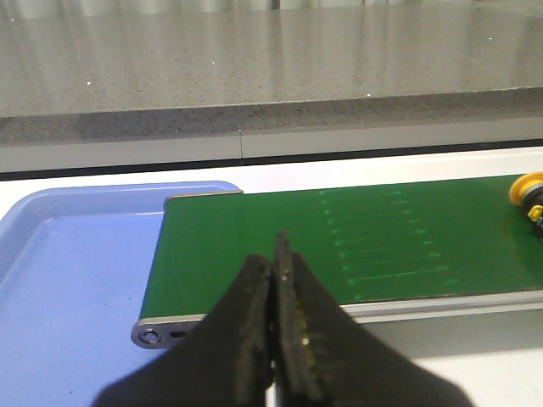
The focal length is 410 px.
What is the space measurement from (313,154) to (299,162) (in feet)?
0.074

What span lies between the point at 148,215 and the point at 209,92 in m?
0.196

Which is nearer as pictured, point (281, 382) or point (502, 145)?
point (281, 382)

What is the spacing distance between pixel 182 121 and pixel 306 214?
248mm

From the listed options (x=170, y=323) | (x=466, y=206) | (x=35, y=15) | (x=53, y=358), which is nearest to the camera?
(x=170, y=323)

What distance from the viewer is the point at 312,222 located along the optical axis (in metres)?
0.378

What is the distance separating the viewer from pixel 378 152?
0.615 meters

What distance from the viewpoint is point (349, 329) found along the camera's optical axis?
7.7 centimetres

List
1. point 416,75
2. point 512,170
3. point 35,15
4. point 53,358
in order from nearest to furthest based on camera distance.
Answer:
point 53,358, point 512,170, point 416,75, point 35,15

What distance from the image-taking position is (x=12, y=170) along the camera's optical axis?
0.574 m

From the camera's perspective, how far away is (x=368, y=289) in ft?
1.018

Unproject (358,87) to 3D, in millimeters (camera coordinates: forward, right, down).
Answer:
(588, 122, -137)

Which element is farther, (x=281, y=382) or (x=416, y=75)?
(x=416, y=75)

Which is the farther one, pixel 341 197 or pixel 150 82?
pixel 150 82

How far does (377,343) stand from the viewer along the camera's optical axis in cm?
7.2

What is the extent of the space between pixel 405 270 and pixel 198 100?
14.11 inches

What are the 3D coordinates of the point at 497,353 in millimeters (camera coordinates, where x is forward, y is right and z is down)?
(343, 184, 138)

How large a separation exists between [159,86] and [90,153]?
137 millimetres

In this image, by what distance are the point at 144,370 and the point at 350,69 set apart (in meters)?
0.643

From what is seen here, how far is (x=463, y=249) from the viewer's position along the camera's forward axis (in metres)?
0.341

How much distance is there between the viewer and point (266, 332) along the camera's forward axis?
94 millimetres

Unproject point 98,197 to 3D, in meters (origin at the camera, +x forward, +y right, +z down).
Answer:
(0.492, -0.204, 0.015)

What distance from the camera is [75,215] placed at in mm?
497
